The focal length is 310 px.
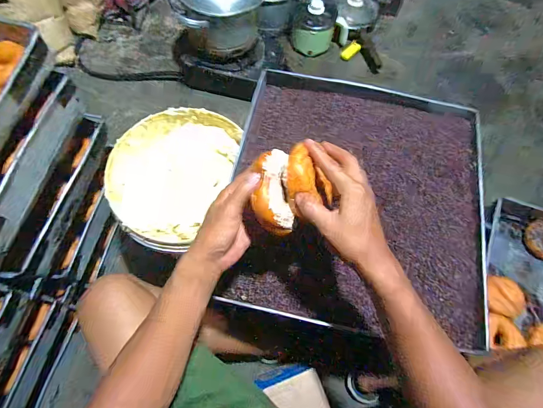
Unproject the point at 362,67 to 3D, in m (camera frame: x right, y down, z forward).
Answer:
(0.396, -0.589, 1.354)

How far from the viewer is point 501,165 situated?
1397mm

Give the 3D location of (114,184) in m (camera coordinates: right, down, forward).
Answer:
(-0.330, -0.041, 0.666)

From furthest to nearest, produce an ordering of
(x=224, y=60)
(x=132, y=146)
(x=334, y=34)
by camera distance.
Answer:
(x=334, y=34)
(x=224, y=60)
(x=132, y=146)

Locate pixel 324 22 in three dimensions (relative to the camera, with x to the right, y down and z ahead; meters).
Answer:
(0.208, -0.707, 1.223)

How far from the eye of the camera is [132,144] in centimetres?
69.1

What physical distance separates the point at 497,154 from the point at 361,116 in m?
1.13

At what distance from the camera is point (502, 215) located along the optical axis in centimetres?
80.8

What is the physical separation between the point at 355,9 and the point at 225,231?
1.39 meters

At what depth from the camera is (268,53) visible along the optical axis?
1.21 meters

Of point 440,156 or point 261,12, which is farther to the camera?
point 261,12

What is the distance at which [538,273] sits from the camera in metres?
0.75

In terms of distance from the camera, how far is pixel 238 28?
1071 millimetres

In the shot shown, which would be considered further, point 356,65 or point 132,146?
point 356,65

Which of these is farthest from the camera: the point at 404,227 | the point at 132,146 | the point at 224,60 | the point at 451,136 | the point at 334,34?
the point at 334,34

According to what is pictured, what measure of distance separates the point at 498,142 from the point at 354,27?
2.721 ft

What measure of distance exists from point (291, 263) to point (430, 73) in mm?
1529

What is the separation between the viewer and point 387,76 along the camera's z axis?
4.545ft

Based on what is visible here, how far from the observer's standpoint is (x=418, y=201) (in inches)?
22.62

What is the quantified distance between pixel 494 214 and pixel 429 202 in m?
0.32

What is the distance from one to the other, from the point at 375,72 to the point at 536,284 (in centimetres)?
101.1

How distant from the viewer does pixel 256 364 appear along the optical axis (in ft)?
2.16
